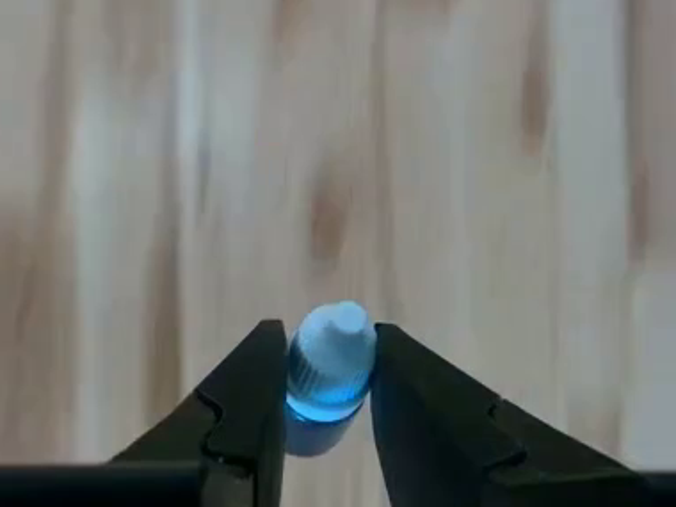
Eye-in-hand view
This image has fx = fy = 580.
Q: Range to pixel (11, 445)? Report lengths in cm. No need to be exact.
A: 22 centimeters.
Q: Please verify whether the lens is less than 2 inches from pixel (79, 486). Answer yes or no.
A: Yes.
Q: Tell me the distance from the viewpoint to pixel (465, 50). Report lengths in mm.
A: 298 millimeters.
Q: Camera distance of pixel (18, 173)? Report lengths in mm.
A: 231 millimeters.
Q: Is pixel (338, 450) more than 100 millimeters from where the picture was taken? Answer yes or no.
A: Yes.
